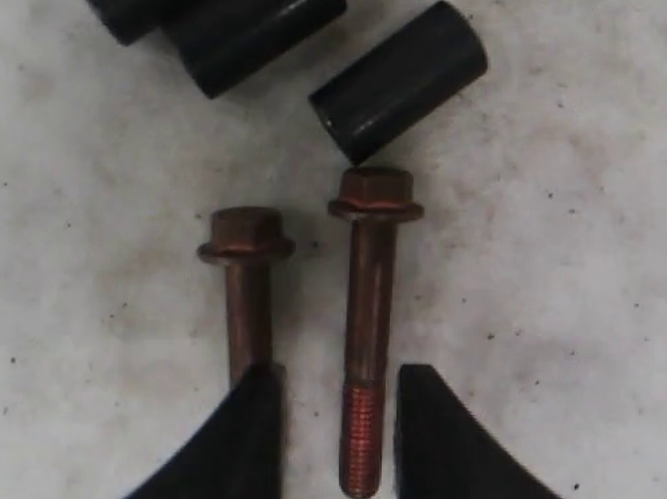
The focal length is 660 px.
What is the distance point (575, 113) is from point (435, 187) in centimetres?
3.5

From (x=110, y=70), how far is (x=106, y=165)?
0.066 feet

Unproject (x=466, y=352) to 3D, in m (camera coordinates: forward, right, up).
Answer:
(0.155, 0.031, -0.024)

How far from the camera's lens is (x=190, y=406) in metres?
0.153

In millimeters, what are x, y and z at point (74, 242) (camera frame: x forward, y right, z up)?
(144, -56, 2)

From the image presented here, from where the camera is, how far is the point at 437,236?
0.149 m

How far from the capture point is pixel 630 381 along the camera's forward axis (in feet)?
0.521

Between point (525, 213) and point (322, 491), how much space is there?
0.080 metres

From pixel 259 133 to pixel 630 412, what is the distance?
0.109m

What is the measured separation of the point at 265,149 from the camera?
0.143 m

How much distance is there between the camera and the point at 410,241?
149 millimetres

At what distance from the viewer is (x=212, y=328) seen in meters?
0.150

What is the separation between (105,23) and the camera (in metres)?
0.123

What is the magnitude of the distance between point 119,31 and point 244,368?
0.072m

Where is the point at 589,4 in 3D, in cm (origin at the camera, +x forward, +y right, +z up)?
(14.2, 5.5, 5.3)

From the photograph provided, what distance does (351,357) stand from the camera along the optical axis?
146mm

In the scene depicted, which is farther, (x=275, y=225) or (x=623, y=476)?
(x=623, y=476)

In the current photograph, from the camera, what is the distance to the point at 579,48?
14.4cm
